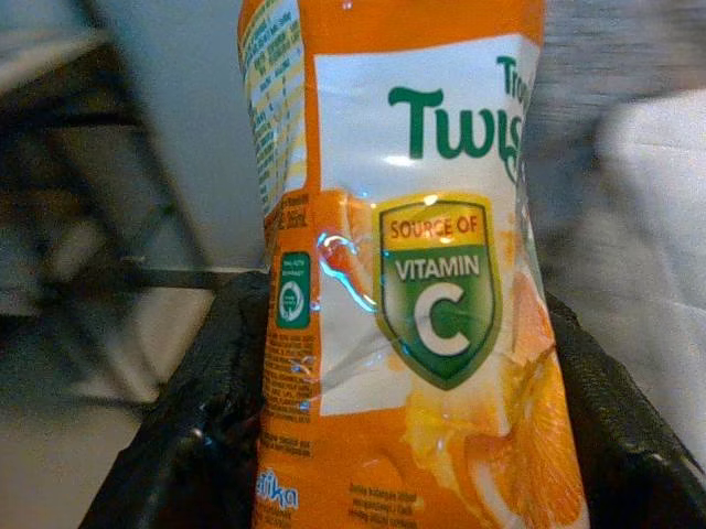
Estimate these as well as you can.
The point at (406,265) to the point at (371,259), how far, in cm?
approx. 0.5 cm
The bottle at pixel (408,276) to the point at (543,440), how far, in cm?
approx. 2.8 cm
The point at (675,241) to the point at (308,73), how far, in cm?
approx. 38.0 cm
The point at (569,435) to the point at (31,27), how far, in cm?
approx. 104.9 cm
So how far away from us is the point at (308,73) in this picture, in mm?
approx. 63 mm
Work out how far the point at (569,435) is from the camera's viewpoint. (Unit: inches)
approx. 2.4 in
